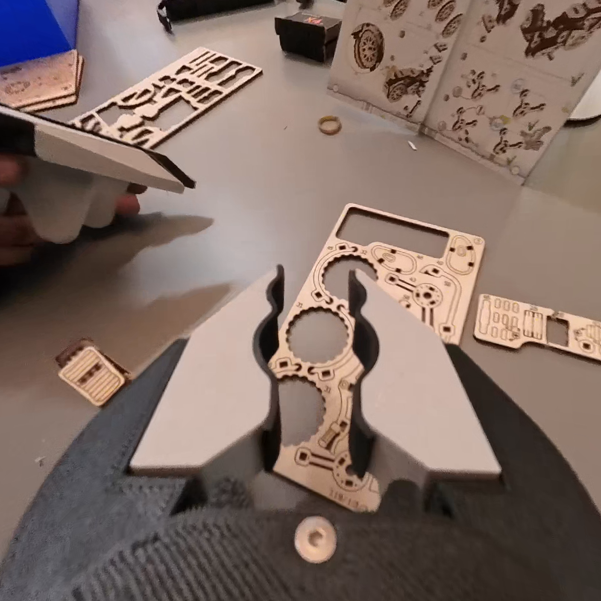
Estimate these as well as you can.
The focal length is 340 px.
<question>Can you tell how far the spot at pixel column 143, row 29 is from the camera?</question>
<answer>41.4 centimeters</answer>
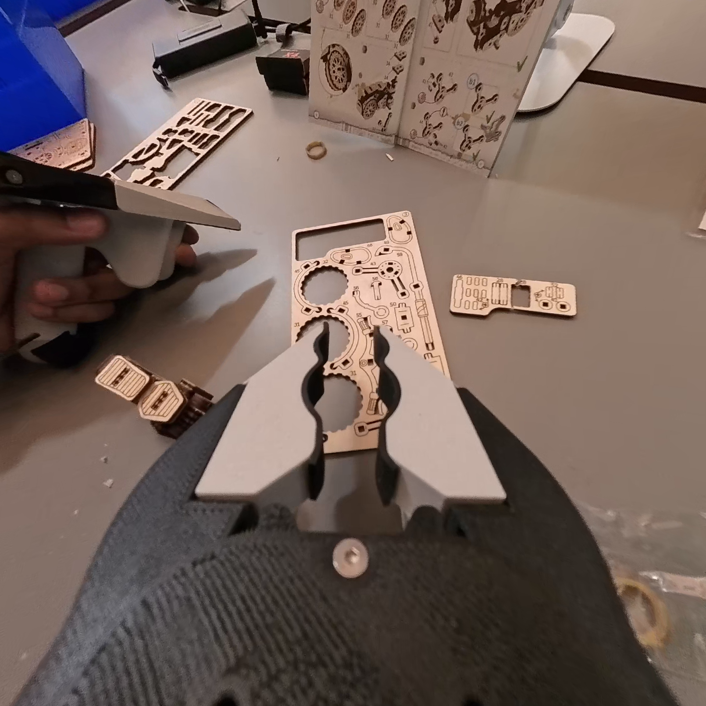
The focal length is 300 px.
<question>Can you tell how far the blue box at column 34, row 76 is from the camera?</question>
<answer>31.2 centimeters</answer>
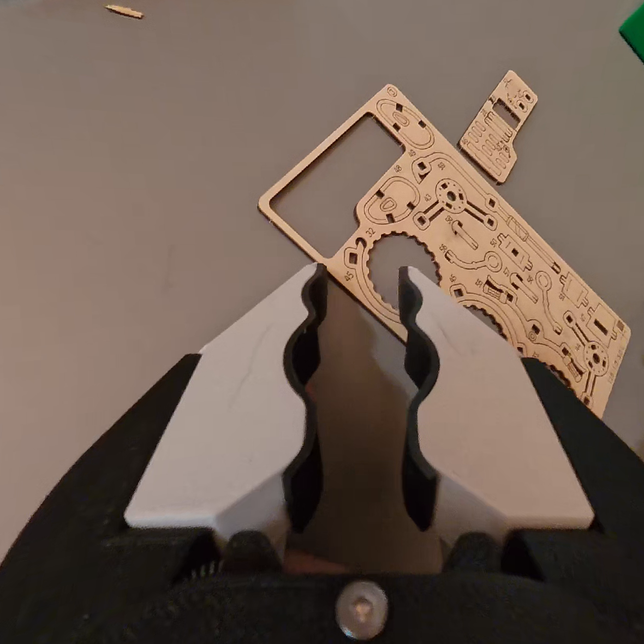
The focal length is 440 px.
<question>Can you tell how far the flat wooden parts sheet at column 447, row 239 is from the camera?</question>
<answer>17.7 centimeters</answer>
